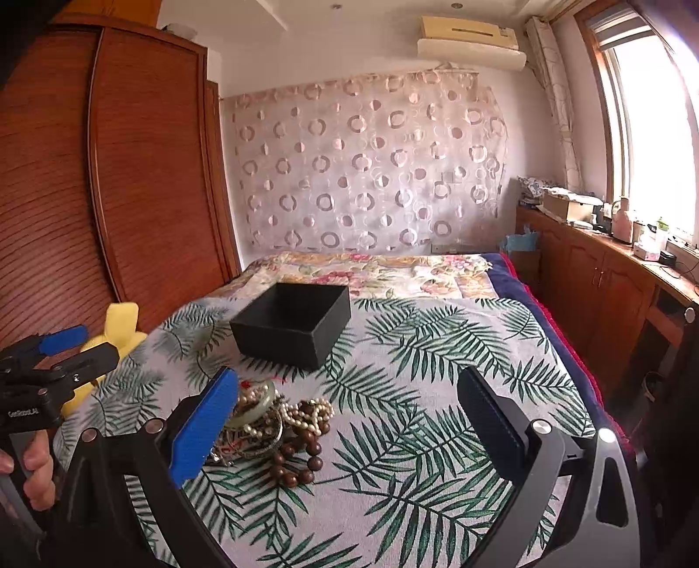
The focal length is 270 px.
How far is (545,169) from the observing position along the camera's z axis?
1.626 metres

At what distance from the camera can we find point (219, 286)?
54.49 inches

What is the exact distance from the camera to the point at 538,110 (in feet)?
4.637

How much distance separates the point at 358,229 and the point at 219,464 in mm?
2113

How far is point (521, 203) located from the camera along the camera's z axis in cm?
179.0

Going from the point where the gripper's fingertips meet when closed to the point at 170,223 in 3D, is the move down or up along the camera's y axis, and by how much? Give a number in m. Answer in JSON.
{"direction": "up", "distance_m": 0.359}

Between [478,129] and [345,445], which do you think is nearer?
[345,445]

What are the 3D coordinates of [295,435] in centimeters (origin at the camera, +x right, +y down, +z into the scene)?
(-5.1, 13.5, 22.9)

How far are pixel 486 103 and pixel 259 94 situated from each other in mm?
1878

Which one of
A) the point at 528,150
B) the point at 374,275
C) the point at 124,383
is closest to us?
the point at 124,383

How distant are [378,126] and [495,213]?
115.4cm

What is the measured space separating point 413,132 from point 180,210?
170.1 centimetres

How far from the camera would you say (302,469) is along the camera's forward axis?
20.0 centimetres

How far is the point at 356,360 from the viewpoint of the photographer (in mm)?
330

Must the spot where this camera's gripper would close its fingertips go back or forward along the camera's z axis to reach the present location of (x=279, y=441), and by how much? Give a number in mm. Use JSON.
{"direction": "forward", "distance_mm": 82}

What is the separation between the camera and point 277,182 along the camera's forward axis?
209.7 cm

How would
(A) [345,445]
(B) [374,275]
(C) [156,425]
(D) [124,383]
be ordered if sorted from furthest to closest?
(B) [374,275], (D) [124,383], (A) [345,445], (C) [156,425]

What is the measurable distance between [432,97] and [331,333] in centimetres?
211.8

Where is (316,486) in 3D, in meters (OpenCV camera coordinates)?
(-0.027, 0.160, 0.183)

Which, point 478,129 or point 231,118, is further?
point 231,118

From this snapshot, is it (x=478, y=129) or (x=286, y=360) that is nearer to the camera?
(x=286, y=360)

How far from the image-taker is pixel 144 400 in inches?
10.61

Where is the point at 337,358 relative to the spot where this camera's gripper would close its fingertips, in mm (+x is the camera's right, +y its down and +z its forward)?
(-15, 45, 209)

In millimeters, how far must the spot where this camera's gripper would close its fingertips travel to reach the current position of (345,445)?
138

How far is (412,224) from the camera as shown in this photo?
2.093m

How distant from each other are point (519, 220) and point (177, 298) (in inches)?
93.94

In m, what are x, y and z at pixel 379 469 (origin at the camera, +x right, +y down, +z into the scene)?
(0.027, 0.149, 0.195)
